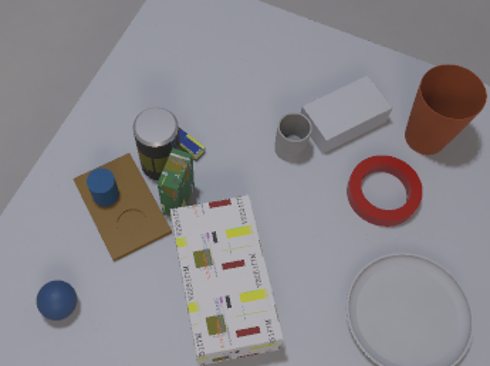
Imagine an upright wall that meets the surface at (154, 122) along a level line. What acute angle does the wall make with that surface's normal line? 0°
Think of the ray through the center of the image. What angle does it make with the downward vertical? 25°
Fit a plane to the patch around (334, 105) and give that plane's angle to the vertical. 90°
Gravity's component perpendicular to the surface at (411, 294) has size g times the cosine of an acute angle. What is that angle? 0°
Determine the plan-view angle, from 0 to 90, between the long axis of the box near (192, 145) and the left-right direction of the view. 40°
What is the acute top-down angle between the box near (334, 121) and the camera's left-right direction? 30°
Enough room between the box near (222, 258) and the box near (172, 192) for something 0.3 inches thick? yep
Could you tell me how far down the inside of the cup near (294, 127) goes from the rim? 2.5 inches
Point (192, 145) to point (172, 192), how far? 5.6 inches
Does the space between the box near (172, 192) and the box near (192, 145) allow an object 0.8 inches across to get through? yep
